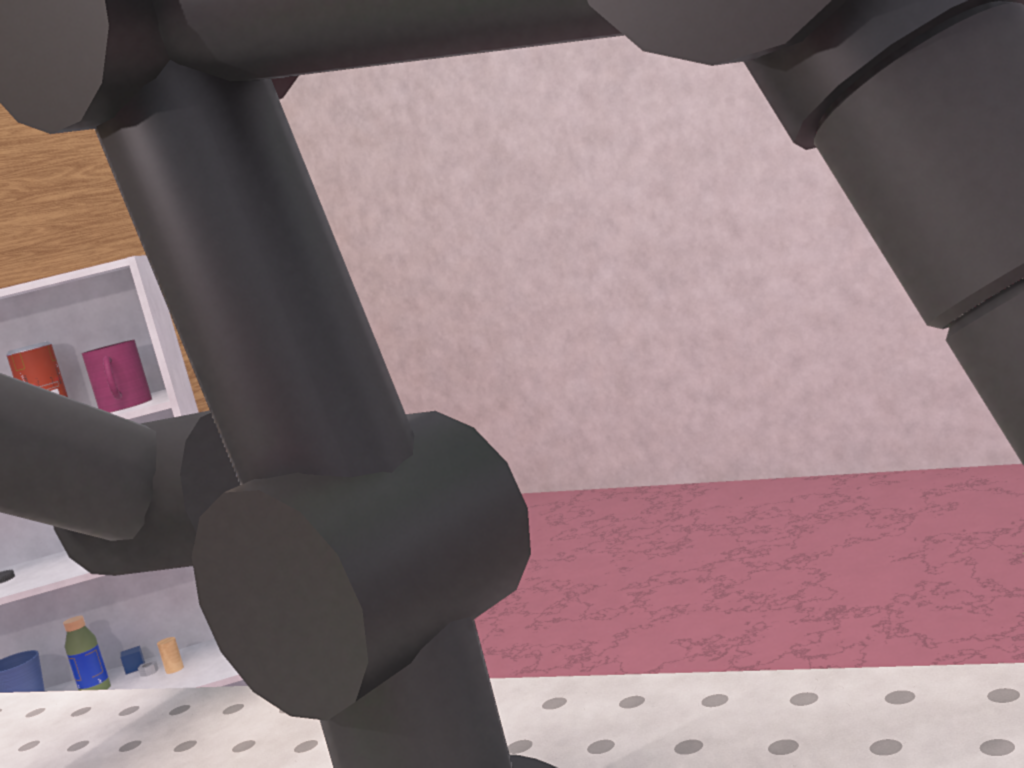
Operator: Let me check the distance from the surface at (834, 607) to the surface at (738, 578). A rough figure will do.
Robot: 1ft
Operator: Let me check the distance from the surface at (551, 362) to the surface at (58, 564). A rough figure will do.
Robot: 8ft
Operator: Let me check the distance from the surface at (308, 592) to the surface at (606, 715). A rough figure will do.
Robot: 1ft
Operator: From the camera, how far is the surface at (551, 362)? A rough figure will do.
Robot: 13ft
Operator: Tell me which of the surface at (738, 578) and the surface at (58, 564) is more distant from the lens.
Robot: The surface at (738, 578)
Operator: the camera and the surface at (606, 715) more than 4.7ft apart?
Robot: No
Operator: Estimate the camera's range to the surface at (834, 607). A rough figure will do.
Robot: 8ft
